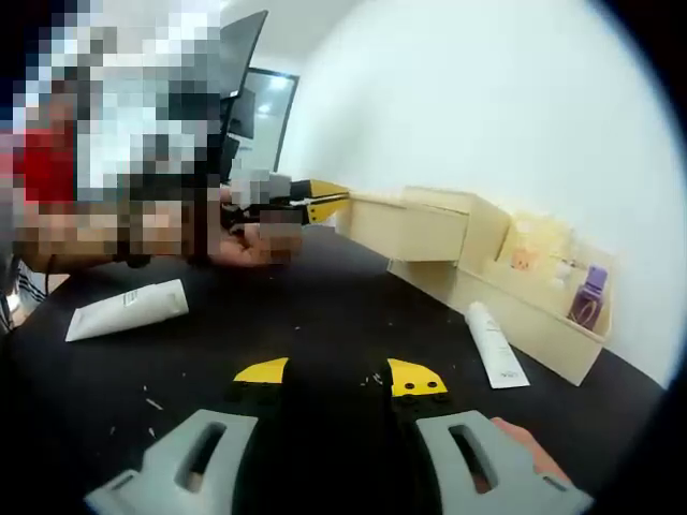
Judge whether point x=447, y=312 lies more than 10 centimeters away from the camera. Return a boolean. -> true
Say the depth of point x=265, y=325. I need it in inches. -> 6.5 inches
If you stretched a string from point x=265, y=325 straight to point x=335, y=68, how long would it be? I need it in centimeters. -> 167.6 centimeters
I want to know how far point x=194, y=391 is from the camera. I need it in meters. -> 0.086 meters
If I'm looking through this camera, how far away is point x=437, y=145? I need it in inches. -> 20.7 inches
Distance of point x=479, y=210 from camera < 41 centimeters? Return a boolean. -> true
